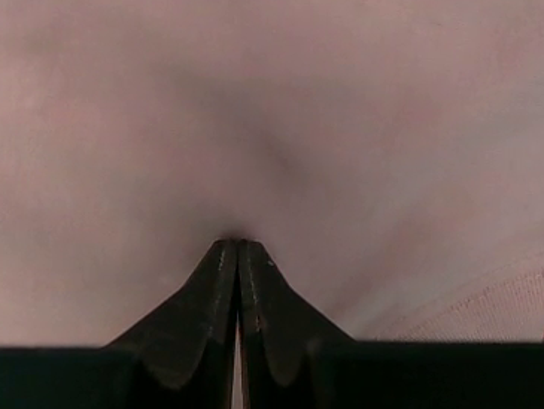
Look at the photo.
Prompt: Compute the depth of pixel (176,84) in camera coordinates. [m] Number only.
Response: 0.135

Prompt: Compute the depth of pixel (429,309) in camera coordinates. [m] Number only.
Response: 0.162

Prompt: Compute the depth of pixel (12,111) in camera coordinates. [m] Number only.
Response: 0.128

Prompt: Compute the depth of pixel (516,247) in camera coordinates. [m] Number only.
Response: 0.164

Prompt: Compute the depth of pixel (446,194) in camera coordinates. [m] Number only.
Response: 0.157

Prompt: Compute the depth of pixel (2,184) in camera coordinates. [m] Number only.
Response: 0.132

